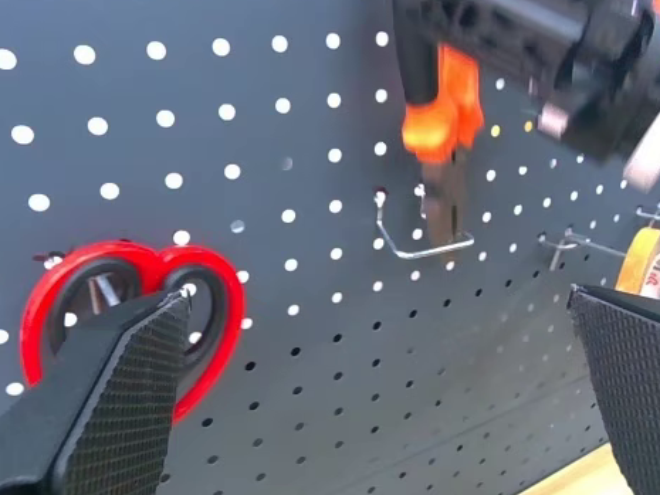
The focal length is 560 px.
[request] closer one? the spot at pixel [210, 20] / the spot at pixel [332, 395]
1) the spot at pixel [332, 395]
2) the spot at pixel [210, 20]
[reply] 2
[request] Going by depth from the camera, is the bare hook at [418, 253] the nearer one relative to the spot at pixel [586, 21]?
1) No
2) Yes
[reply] 1
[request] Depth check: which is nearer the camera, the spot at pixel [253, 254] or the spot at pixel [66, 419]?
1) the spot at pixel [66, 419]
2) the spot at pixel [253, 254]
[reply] 1
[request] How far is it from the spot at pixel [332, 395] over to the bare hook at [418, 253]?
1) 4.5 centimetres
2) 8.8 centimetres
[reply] 2
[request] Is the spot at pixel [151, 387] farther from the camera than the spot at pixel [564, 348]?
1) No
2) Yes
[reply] 1
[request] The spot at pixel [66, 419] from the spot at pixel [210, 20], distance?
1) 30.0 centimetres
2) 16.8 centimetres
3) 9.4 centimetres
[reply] 2
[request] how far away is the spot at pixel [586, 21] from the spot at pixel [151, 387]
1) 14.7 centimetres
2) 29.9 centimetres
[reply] 1
